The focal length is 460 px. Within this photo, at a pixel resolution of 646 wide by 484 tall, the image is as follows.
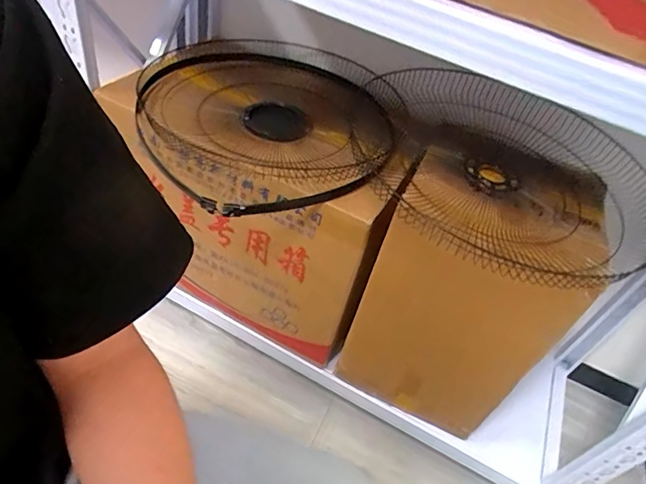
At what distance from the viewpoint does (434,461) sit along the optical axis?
42.51 inches

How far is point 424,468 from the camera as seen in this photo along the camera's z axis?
1.068 metres

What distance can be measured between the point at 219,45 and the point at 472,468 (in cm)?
110.9

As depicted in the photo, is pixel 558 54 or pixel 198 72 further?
pixel 198 72

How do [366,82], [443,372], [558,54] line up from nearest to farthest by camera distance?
1. [558,54]
2. [443,372]
3. [366,82]

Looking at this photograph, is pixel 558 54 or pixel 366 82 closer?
pixel 558 54

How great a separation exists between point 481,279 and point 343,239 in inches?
10.30

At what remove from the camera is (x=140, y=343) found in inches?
14.77

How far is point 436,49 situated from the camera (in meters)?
0.544

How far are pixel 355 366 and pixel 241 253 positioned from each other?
0.349 m

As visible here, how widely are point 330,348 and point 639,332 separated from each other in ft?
2.489

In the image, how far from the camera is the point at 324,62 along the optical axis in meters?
1.101

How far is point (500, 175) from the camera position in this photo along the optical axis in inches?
29.13

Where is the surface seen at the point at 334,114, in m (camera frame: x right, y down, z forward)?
(0.026, -0.280, 1.017)

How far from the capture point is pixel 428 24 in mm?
546

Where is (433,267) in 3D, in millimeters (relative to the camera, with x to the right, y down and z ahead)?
(159, 37, 666)

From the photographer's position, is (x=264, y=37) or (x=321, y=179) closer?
(x=321, y=179)

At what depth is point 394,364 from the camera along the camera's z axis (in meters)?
0.940

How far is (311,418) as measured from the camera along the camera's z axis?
112.9 cm

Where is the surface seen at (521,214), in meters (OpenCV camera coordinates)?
(0.311, -0.043, 0.723)

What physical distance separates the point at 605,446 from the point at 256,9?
1.143 meters

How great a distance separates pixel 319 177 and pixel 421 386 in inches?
18.55

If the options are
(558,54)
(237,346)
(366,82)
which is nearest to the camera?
(558,54)
